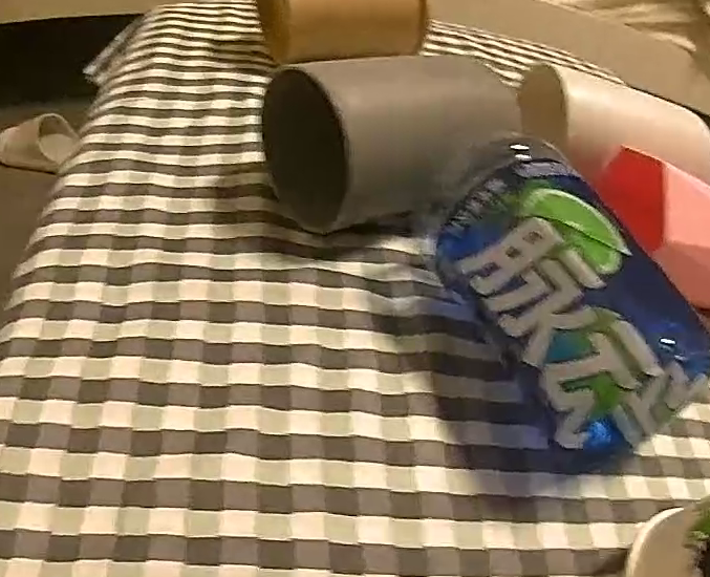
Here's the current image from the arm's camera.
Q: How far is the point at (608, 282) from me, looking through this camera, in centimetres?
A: The camera is 18.4 centimetres from the point at (608, 282).
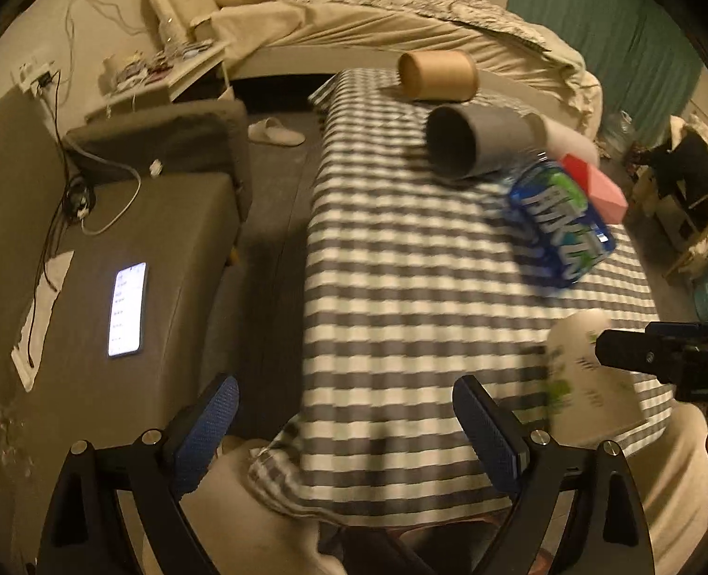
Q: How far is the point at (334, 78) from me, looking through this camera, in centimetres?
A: The camera is 39.7 centimetres from the point at (334, 78).
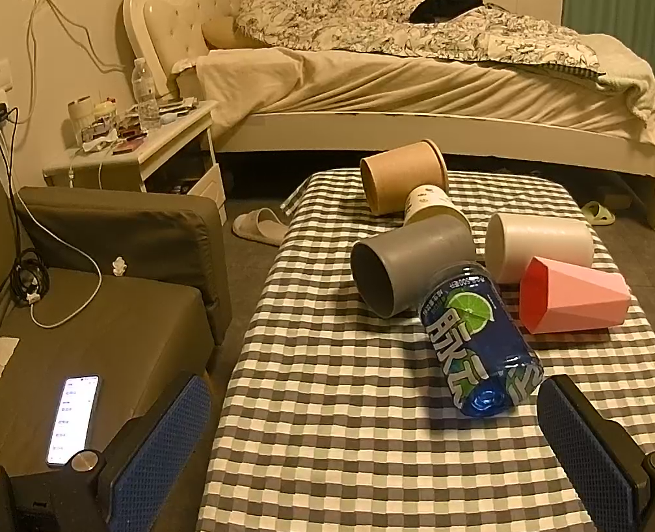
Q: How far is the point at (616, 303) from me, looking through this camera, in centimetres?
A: The camera is 28.4 centimetres from the point at (616, 303).
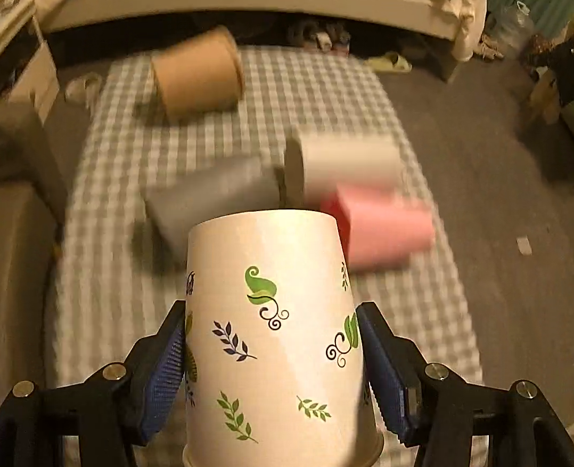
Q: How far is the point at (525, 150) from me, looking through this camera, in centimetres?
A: The camera is 129.0 centimetres from the point at (525, 150).
